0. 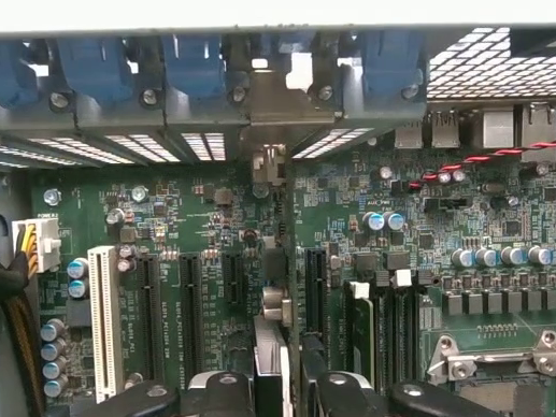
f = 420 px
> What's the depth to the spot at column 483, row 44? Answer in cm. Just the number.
11.6
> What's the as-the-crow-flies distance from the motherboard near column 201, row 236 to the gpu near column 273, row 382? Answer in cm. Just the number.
9.8
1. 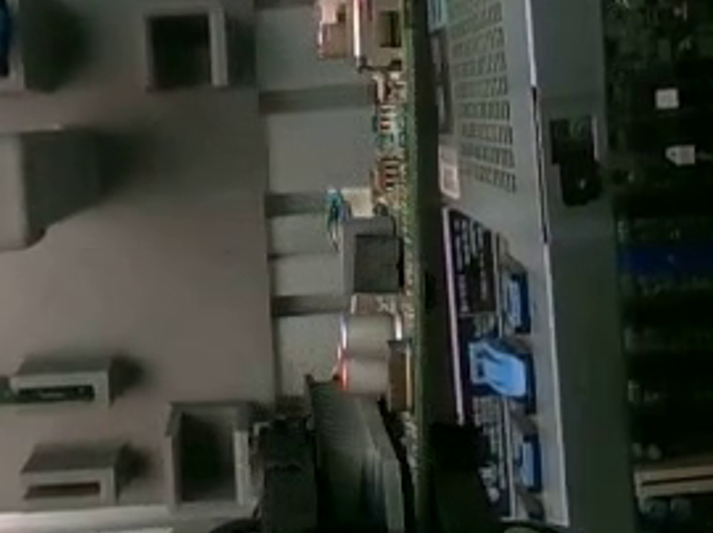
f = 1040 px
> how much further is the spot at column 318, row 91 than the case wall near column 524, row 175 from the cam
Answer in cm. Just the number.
14.5
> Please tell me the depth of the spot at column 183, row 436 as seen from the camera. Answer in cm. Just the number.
39.0
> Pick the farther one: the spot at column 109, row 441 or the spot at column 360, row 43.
spot at column 109, row 441
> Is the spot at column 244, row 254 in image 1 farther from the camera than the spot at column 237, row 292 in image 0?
yes
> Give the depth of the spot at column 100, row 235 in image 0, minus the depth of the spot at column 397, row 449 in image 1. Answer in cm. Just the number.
5.2
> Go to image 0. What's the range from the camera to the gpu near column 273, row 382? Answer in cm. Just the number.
12.3
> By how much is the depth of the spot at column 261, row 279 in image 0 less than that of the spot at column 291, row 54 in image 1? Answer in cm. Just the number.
18.4
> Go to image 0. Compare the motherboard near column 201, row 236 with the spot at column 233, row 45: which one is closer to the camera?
spot at column 233, row 45
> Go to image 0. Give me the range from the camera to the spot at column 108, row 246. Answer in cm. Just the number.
19.6
